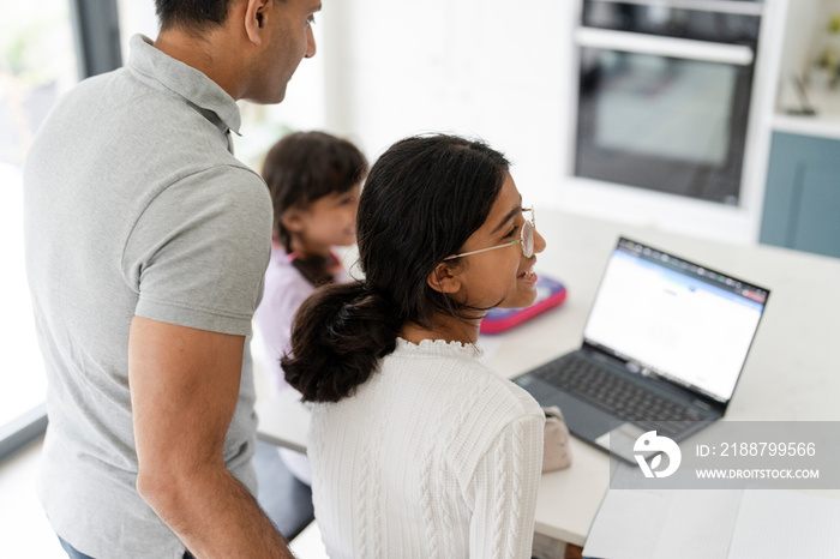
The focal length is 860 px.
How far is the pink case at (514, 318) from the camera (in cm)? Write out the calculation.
Edges: (479, 330), (566, 287)
Real size ≈ 21.5 cm
Apparent size = √((566 − 479)² + (330 − 287)²) = 97 px
Depth = focal length × real size / apparent size = 860 × 21.5 / 97 = 190.6 cm
